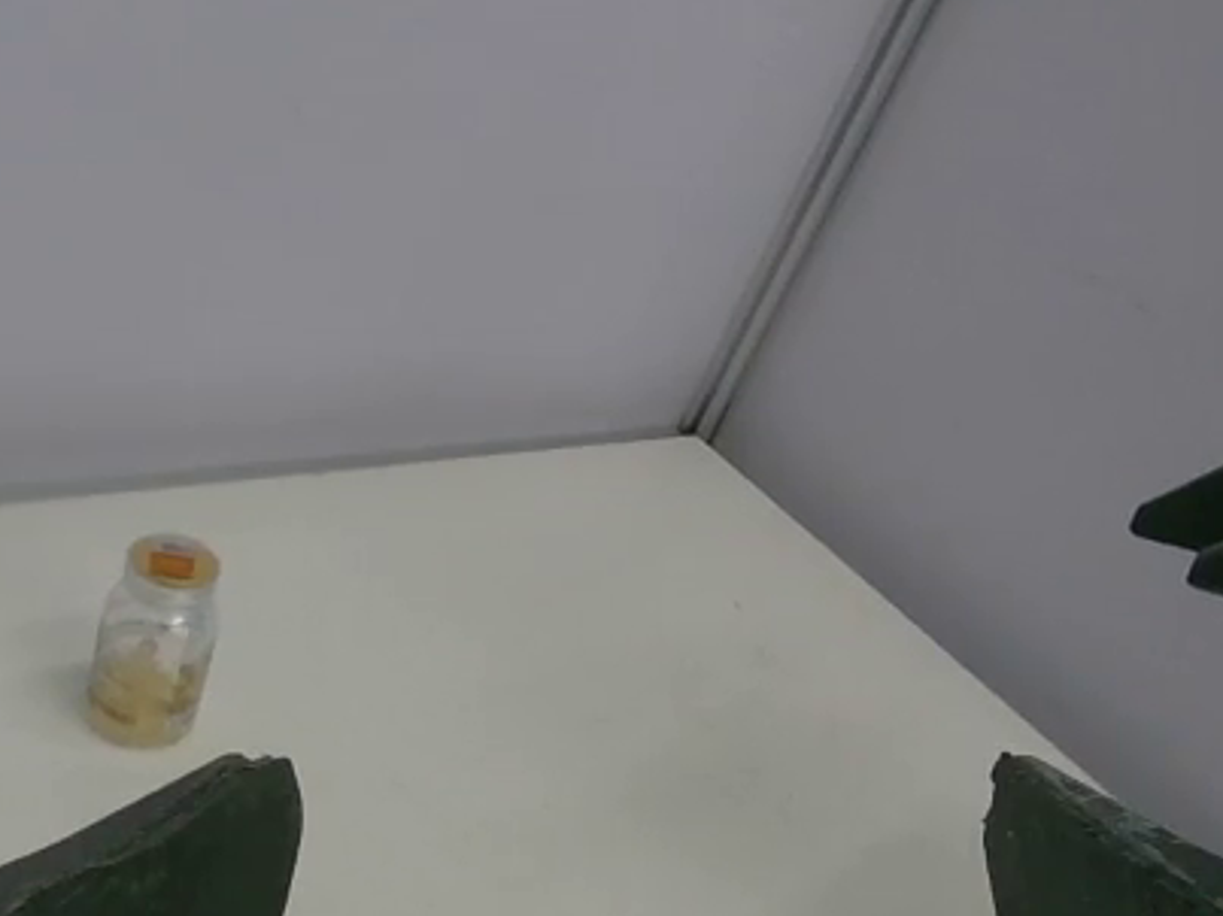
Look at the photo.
[INFO] viewer distance to the bottle: 51.9cm.
[INFO] object width the bottle: 4.8cm.
